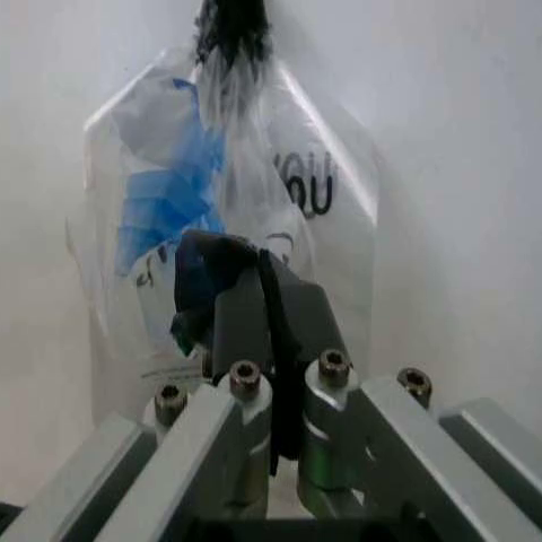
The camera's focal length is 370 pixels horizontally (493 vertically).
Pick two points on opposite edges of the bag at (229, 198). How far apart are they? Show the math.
Real span ~ 37.7 cm
Edge pixels: (68, 223), (377, 177)
Apparent span = sqrt((377 - 68)**2 + (223 - 177)**2) = 312 px
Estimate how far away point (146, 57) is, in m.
0.436
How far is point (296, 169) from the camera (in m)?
0.381
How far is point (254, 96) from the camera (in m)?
0.392
